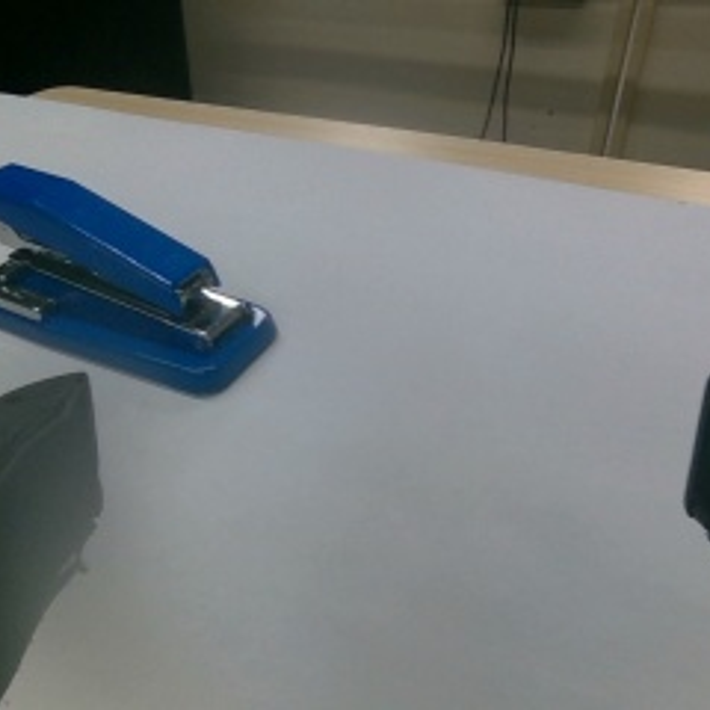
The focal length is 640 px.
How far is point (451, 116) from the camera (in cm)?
144.2
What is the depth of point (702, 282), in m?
0.281
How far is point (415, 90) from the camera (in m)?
1.433
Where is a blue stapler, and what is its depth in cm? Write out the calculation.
Pixel: (102, 288)
Endpoints: (88, 356), (137, 219)
Size in pixels = sqrt((137 - 88)^2 + (356 - 219)^2) = 145 px
Real size ≈ 5.7 cm
Depth = focal length * real size / size in pixels = 640 * 5.7 / 145 = 25.2 cm
